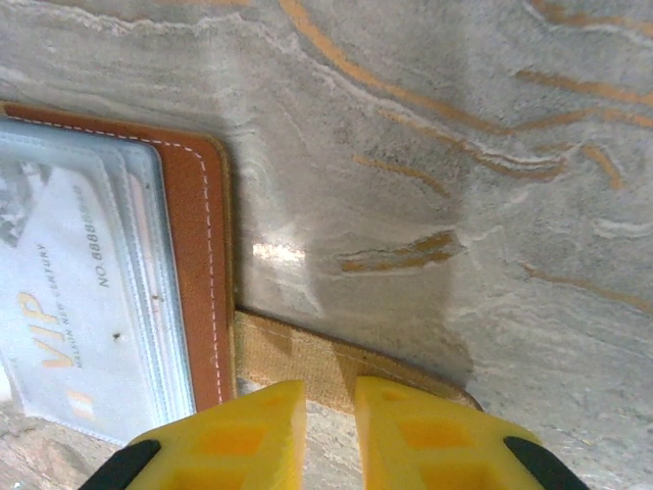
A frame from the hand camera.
<question>How far is the whitish credit card at (x=71, y=296) from me, looking through this camera?</question>
<answer>9.6 cm</answer>
<question>Please compute the straight-line distance between the whitish credit card at (x=71, y=296) and the spot at pixel (x=171, y=153).</question>
<answer>4.8 cm</answer>
<question>Depth to the spot at pixel (x=221, y=135), please.</question>
<answer>7.8 cm</answer>
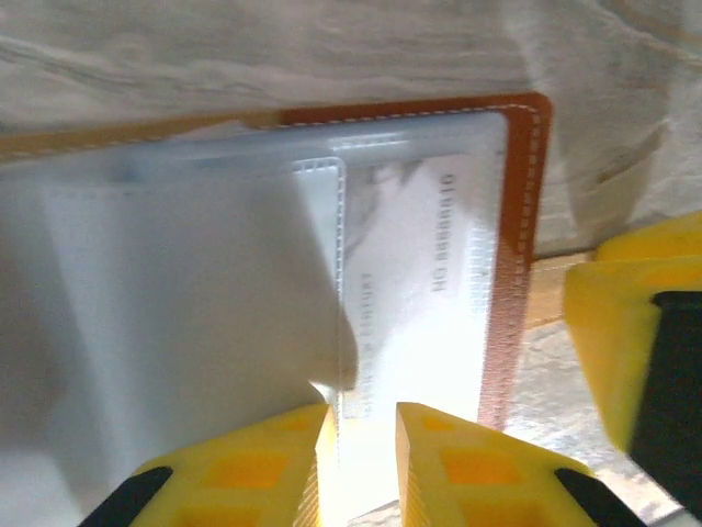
<question>How far is the whitish credit card at (x=428, y=253) from me, looking through this camera?</question>
<answer>9.1 cm</answer>
<question>Please compute the straight-line distance between the spot at pixel (x=399, y=432) and the whitish credit card at (x=428, y=253).</question>
<answer>3.7 cm</answer>
<question>Depth to the spot at pixel (x=461, y=249), please.</question>
<answer>9.4 cm</answer>
